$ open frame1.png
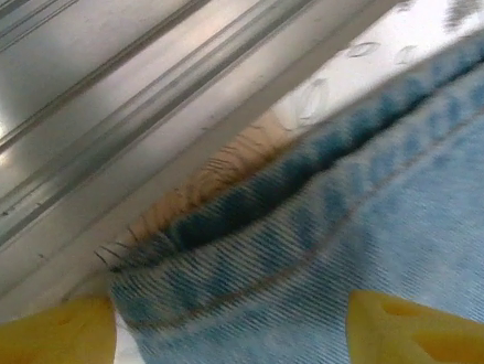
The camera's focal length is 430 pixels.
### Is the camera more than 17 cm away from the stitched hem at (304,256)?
no

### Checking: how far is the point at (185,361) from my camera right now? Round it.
10 cm, roughly.

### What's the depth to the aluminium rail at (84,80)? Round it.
Depth: 9 cm.

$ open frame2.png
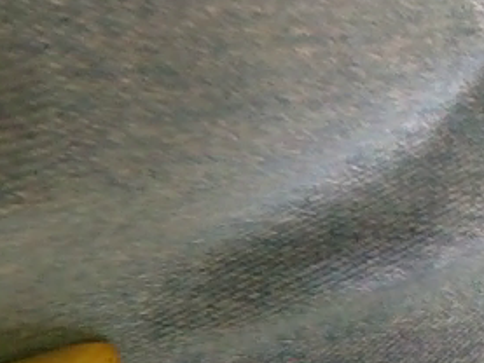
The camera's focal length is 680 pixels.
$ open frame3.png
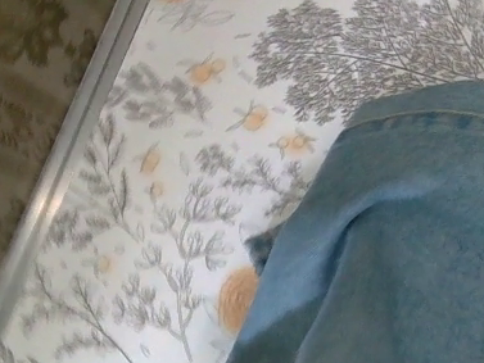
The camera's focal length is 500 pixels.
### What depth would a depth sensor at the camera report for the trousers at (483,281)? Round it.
I'd estimate 22 cm.

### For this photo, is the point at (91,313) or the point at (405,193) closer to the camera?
Closer: the point at (405,193)

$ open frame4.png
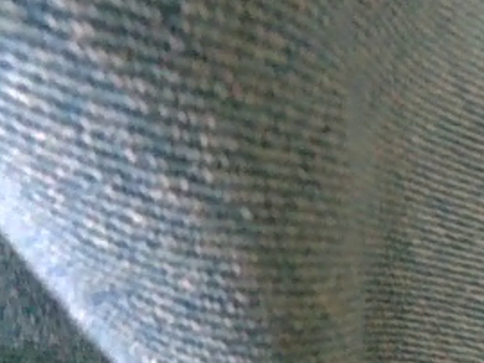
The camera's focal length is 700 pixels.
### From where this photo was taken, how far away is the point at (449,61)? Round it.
10 cm.

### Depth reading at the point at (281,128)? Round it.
Roughly 7 cm.

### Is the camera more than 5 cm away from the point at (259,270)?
yes

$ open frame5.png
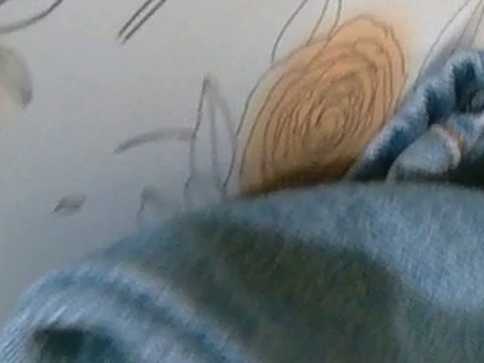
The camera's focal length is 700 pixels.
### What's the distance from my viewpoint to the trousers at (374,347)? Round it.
Roughly 10 cm.

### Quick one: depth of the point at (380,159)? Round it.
I'd estimate 13 cm.

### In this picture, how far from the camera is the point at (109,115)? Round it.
Approximately 9 cm.

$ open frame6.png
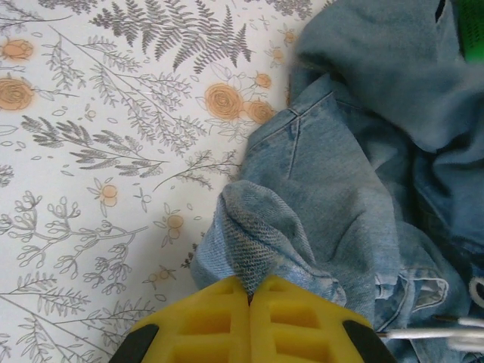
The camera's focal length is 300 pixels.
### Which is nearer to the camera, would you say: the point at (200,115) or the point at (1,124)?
Going with the point at (1,124).

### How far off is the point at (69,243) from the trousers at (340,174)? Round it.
Straight line: 23 cm.

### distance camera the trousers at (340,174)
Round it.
Around 27 cm.

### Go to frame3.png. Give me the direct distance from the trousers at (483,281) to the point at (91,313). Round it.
Looks like 22 cm.

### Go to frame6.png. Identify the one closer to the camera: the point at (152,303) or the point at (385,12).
That's the point at (152,303).

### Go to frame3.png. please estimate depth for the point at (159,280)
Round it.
I'd estimate 29 cm.

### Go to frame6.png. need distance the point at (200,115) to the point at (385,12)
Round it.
27 cm or so.

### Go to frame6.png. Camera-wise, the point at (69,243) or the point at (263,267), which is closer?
It looks like the point at (263,267) is nearer.

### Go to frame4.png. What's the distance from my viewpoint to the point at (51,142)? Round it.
Its depth is about 6 cm.

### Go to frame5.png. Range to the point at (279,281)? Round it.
The point at (279,281) sits about 9 cm away.

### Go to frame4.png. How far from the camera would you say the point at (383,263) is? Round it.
I'd estimate 10 cm.

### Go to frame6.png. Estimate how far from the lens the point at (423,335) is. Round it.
Estimated at 25 cm.

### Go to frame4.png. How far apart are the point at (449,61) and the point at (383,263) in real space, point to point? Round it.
Looks like 3 cm.

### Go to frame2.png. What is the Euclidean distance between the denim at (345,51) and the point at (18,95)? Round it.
Close to 4 cm.

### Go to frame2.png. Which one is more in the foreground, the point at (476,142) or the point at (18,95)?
Pretty sure it's the point at (18,95).

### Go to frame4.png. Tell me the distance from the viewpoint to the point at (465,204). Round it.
That's 10 cm.

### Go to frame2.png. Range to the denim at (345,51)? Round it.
I'd estimate 9 cm.

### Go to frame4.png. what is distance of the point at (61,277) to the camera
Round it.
About 7 cm.

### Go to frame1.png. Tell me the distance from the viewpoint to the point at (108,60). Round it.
Approximately 9 cm.

